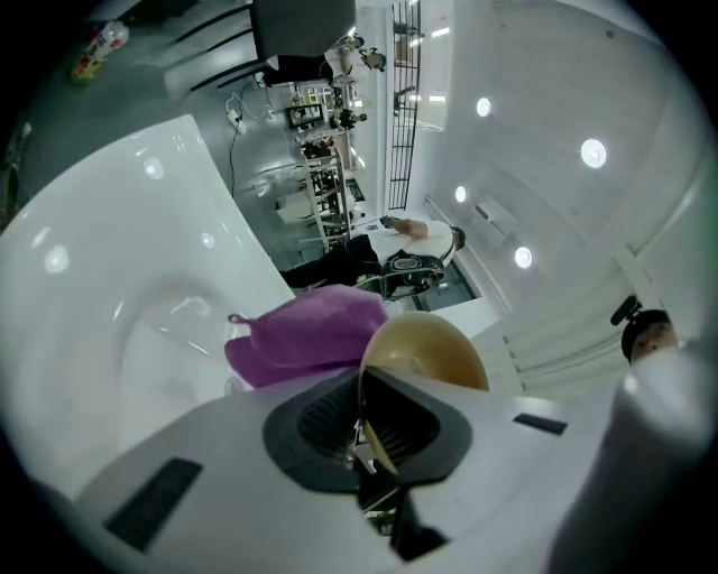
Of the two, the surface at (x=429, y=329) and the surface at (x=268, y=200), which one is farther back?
The surface at (x=268, y=200)
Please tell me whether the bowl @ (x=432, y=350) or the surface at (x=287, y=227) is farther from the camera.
The surface at (x=287, y=227)
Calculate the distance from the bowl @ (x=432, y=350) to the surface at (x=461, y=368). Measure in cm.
Around 3.3 cm
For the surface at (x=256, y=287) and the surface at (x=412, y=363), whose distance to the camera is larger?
The surface at (x=256, y=287)
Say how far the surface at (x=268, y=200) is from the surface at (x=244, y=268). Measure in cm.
Around 147.5 cm
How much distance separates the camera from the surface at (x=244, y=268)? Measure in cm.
Around 21.8 cm
